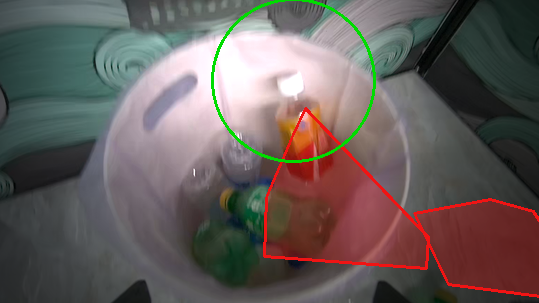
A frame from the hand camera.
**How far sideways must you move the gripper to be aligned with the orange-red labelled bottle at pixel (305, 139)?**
0.060 meters right

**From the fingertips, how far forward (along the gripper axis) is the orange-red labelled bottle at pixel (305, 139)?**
0.220 meters

